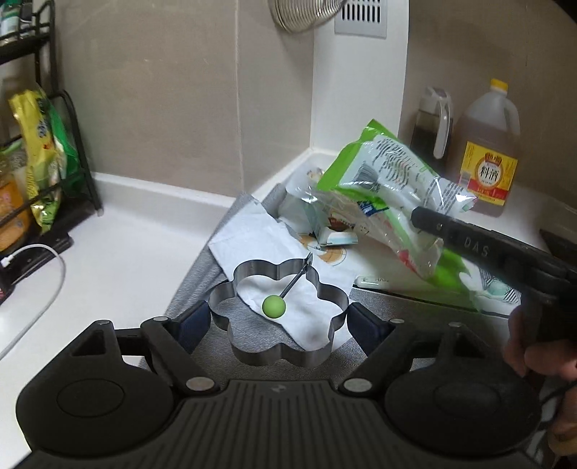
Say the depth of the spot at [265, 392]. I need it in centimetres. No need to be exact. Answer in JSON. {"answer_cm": 6}
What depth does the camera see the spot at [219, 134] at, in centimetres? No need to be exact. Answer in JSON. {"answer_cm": 25}
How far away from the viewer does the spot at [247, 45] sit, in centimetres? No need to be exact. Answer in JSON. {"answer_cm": 20}
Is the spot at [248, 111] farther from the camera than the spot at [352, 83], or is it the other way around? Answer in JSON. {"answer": "spot at [352, 83]"}
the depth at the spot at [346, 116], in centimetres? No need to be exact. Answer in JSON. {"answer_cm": 40}
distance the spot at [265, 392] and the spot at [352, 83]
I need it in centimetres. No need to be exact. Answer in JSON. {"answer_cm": 43}
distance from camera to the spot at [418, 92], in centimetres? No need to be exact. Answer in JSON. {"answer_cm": 43}
